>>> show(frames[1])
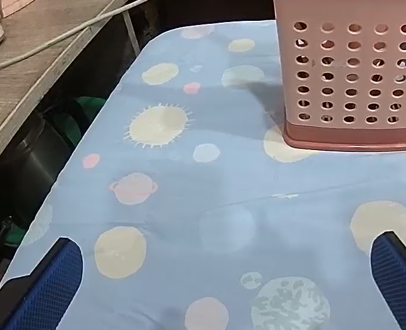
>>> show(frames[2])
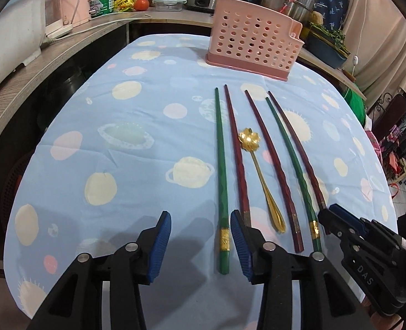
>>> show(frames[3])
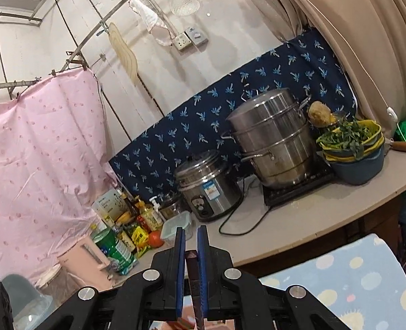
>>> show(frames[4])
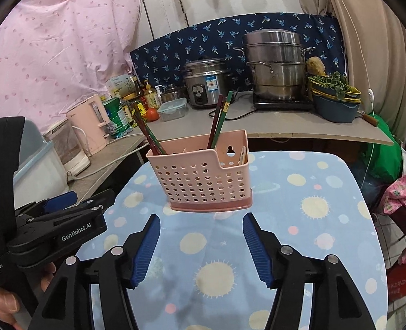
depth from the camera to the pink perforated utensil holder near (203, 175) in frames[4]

Approximately 297 mm.

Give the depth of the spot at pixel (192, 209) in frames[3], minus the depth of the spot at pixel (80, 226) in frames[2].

789 mm.

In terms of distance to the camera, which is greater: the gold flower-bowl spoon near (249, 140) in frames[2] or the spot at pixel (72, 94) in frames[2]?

The spot at pixel (72, 94) in frames[2].

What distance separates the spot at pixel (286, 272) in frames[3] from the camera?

Approximately 451 mm.

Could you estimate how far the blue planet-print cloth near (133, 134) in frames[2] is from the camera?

Approximately 175 mm.

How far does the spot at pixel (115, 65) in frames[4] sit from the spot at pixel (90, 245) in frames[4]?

Approximately 1113 mm.

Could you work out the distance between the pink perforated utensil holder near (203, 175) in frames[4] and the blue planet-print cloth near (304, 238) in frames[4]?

Approximately 215 mm.

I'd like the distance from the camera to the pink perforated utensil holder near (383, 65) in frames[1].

Approximately 234 mm.

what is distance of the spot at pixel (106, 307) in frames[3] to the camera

Approximately 58 mm.

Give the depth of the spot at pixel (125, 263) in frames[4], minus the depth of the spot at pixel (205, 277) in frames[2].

-48 mm.

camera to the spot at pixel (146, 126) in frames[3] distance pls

Approximately 1252 mm.

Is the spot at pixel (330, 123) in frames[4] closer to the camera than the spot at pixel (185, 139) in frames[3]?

Yes.

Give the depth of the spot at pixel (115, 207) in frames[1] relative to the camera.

Approximately 312 mm.

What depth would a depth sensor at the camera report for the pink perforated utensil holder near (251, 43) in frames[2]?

Approximately 247 mm.

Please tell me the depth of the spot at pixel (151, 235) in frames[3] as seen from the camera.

Approximately 931 mm.

